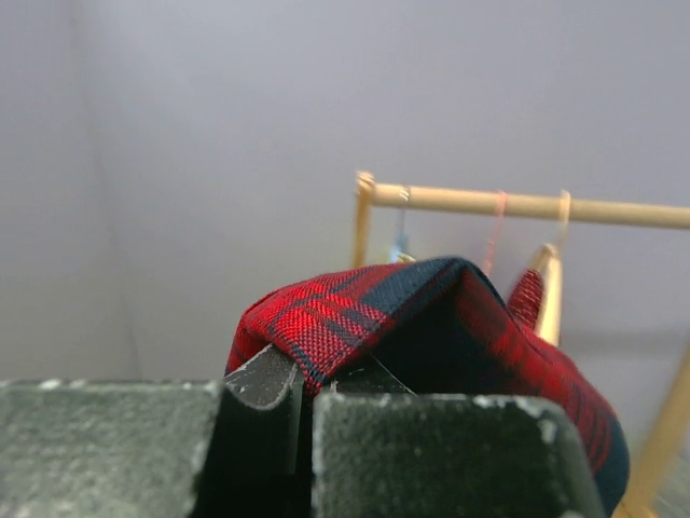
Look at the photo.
* **the skirt located at <356, 313> camera range:** 0.094 m
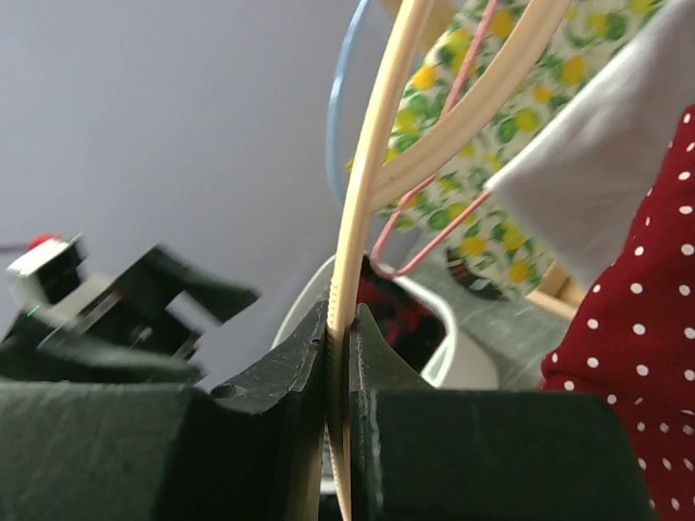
* **the spot at pixel <154, 112> camera range:** 0.680 m
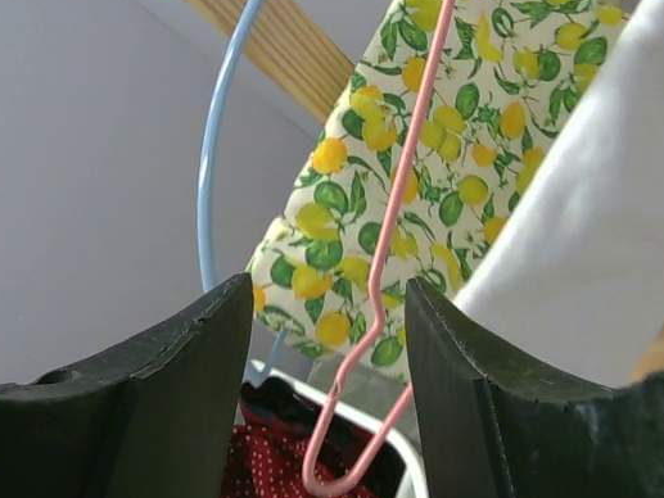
* **the lemon garment located at <437, 139> camera range:** 0.308 m
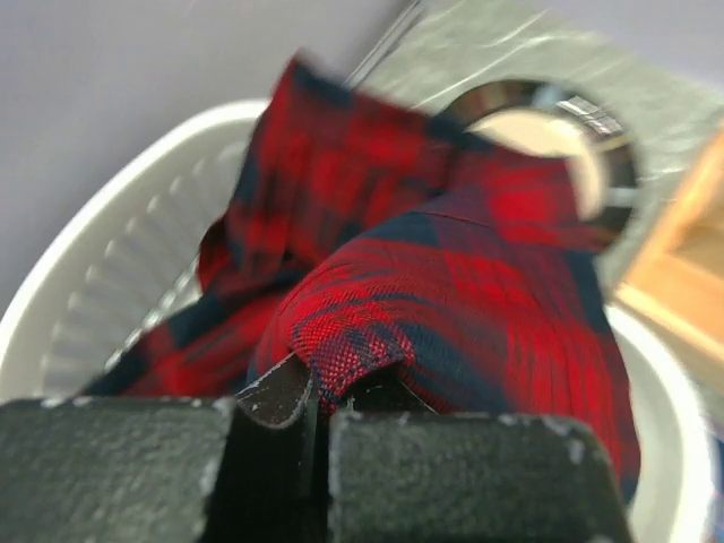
* **the skirt located at <338, 344> camera range:** 0.096 m
